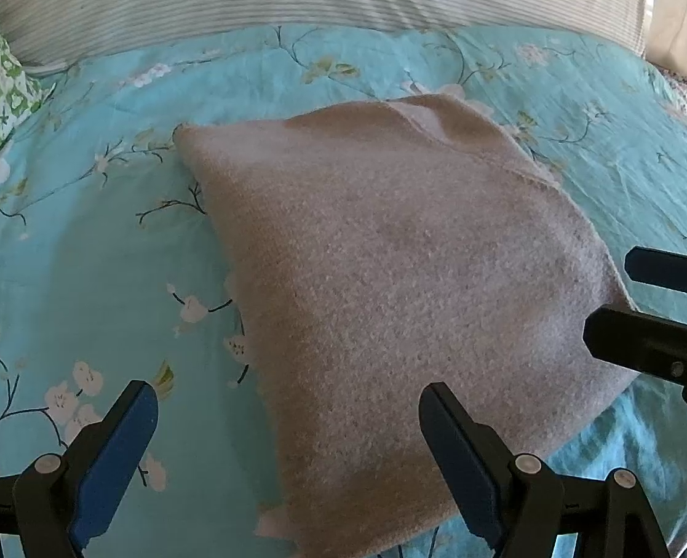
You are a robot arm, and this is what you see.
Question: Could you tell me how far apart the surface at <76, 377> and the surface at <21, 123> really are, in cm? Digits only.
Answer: 39.0

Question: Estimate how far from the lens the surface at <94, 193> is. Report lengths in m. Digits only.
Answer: 0.274

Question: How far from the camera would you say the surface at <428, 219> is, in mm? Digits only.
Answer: 192

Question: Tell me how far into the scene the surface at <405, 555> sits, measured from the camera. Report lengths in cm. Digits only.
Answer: 13.7

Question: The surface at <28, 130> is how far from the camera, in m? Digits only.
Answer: 0.317

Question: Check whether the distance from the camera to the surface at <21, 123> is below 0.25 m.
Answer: Nope

